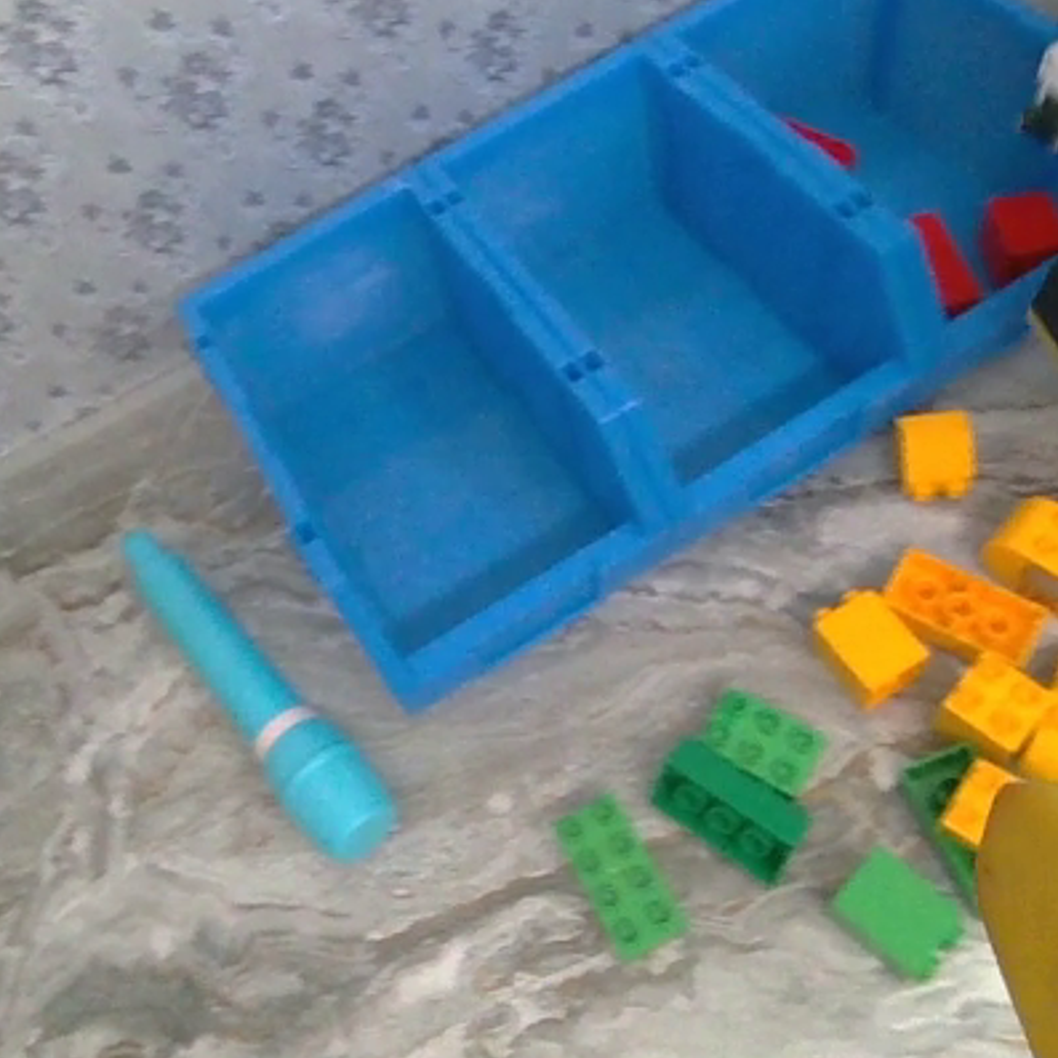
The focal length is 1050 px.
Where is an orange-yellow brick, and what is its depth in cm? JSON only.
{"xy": [878, 654], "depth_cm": 46.3}
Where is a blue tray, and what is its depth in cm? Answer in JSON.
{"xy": [574, 339], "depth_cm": 49.1}
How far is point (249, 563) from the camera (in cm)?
60.4
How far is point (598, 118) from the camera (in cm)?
60.1
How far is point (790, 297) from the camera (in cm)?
57.2
